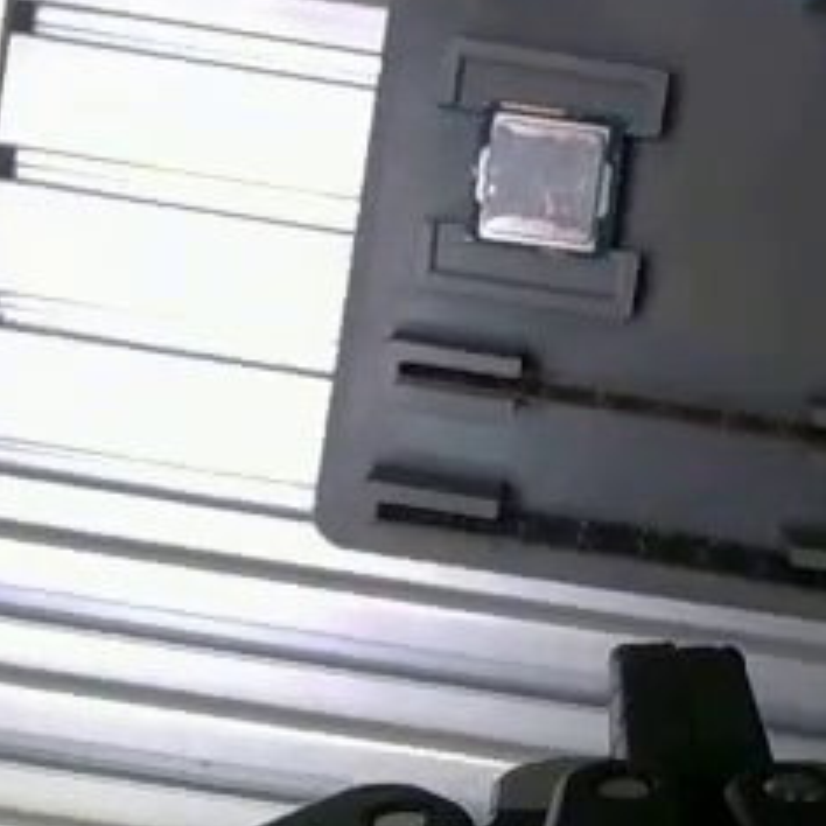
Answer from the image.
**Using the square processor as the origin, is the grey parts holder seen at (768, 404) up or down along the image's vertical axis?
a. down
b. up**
a. down

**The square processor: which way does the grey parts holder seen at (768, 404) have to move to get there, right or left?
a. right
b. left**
b. left

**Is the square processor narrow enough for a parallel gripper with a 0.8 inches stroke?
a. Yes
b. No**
b. No

